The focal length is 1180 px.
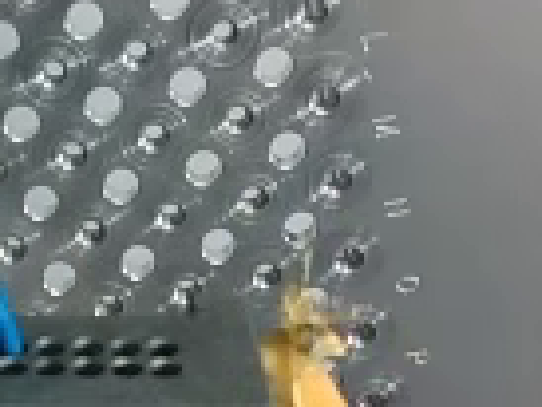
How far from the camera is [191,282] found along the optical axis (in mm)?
294

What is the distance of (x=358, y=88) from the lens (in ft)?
0.937

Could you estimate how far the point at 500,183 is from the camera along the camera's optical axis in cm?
29.7

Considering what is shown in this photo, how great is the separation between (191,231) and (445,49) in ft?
0.232

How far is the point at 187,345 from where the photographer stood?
0.399 ft

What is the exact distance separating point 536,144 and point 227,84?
2.87 inches

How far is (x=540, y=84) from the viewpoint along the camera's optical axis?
0.291 m

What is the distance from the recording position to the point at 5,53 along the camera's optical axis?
27.3 cm

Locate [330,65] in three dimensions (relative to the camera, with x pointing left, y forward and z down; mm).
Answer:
(-13, 283, -32)

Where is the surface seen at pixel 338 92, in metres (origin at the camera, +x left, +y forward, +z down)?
(-0.015, 0.286, -0.025)

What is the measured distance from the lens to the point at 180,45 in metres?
0.277

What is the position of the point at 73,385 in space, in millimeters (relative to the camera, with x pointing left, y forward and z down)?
(19, 114, 18)

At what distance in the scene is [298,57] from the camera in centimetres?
28.2

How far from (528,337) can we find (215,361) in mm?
203

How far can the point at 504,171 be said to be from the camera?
29.6 cm

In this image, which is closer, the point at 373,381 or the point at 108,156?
the point at 108,156

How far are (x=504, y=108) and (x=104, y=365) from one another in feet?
0.625

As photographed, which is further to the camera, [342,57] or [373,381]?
[373,381]

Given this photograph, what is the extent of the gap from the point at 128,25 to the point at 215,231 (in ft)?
0.178
